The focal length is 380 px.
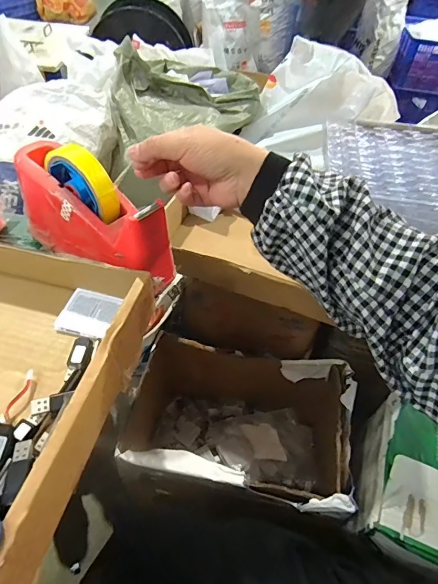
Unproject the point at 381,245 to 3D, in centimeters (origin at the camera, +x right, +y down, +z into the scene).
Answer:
(12.6, -3.6, 29.3)

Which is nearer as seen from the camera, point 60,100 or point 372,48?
point 60,100

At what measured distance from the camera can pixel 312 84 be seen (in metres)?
1.19

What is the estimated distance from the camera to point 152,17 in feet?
5.75

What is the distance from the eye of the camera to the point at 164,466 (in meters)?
0.66

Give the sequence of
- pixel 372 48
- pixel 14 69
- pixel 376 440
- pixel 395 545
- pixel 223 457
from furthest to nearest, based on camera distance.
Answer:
pixel 372 48 → pixel 14 69 → pixel 223 457 → pixel 376 440 → pixel 395 545

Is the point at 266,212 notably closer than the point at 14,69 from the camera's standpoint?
Yes

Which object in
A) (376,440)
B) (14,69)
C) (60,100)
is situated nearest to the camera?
(376,440)

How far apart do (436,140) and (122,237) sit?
29.52 inches

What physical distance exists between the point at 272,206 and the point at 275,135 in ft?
3.56

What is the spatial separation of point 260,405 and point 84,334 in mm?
691

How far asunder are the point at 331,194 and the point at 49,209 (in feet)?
0.97

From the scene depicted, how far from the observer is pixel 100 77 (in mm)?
1369

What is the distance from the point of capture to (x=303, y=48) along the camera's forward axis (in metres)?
1.14

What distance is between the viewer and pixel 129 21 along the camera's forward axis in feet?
5.80

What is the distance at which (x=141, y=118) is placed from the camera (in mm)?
1185

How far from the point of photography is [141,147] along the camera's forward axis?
33.0 cm

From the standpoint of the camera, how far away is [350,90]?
3.860 ft

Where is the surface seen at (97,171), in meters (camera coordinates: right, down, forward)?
(-0.123, -0.122, 0.385)

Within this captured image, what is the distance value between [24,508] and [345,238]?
290 mm

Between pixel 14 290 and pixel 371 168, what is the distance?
0.67 m

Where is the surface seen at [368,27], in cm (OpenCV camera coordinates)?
(86.1, -151.8, 217.7)

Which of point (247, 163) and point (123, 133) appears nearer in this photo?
point (247, 163)
